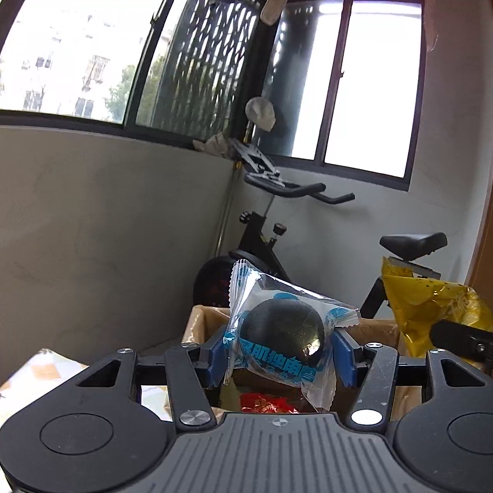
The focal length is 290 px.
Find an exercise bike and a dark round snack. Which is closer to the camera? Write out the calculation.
Exercise bike: pixel (211, 285), depth: about 135.0 cm
Dark round snack: pixel (287, 326), depth: about 13.5 cm
Depths: 13.5 < 135.0
Closer: dark round snack
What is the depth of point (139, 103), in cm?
104.9
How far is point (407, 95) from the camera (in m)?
1.202
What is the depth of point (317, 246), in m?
1.383
